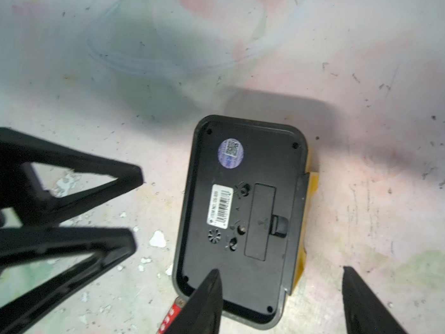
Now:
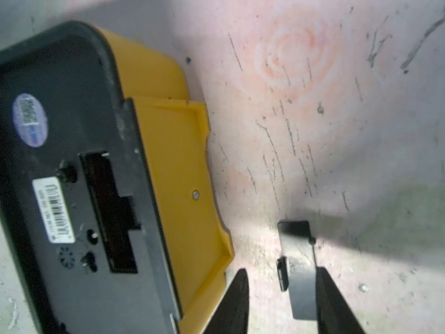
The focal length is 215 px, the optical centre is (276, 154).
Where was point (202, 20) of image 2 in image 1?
[333, 121]
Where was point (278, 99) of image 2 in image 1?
[366, 177]
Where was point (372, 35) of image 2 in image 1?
[427, 164]
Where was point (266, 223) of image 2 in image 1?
[338, 246]
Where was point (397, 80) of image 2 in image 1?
[436, 191]
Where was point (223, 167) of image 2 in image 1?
[319, 204]
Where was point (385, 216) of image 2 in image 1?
[414, 263]
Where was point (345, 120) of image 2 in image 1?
[403, 202]
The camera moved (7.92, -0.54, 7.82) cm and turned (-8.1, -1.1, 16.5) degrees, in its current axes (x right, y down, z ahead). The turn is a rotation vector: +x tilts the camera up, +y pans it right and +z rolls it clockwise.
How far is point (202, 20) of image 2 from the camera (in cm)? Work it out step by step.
In image 1: (333, 121)
Lens distortion: small, but non-square pixels can throw off triangulation
Depth by eye ≈ 10.9 cm
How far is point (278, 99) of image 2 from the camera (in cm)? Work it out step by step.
In image 1: (366, 177)
Lens distortion: small
Without the rotation = (366, 177) rotated by (8.1, 1.1, -16.5) degrees = (370, 120)
Disparity in x = 370 - 278 = 92 px
Pixels from centre = 370 - 276 = 94 px
Depth = (focal length · move right - pixels from centre · move ahead) / disparity = (215 · 7.92 - 94 · 7.82) / 92 = (1702.8 - 735.08) / 92 = 967.72 / 92 = 10.5 cm
